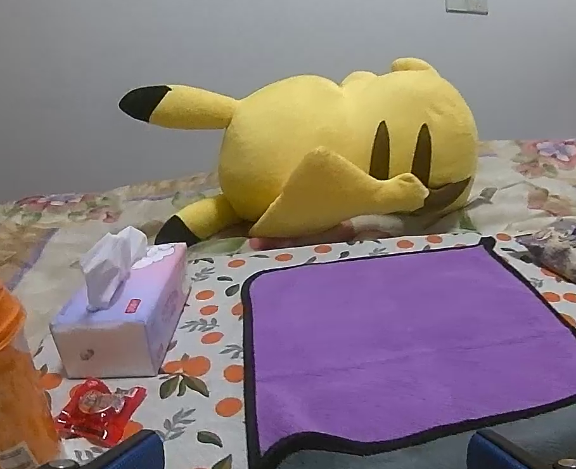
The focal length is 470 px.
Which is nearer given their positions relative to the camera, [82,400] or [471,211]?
[82,400]

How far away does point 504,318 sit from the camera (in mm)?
391

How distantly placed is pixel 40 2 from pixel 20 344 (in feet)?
5.592

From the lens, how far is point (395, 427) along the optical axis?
0.285 metres

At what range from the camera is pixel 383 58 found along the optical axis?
1615 millimetres

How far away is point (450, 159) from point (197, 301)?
1.298 feet

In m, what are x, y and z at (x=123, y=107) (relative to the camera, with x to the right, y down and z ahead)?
(-0.234, -0.188, 0.634)

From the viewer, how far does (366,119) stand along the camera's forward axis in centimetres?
64.5

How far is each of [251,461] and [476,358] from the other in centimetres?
19.5

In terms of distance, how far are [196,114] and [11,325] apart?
1.509ft

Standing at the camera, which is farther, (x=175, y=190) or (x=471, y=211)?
(x=175, y=190)

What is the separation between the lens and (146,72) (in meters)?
1.576

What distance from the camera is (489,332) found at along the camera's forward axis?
374mm

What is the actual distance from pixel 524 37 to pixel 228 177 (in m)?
1.539

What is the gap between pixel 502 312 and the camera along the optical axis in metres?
0.402

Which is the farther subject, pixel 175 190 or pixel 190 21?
pixel 190 21

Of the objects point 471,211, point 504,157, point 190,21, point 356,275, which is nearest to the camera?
point 356,275

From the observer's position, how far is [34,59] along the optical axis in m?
1.505

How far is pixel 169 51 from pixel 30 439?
5.087 feet

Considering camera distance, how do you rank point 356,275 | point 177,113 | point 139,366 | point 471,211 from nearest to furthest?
point 139,366 → point 356,275 → point 177,113 → point 471,211

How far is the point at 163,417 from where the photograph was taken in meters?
0.320

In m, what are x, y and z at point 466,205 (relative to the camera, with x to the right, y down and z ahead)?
(0.278, -0.053, 0.710)

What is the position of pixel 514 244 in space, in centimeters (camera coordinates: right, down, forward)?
(28.3, 0.4, 54.8)
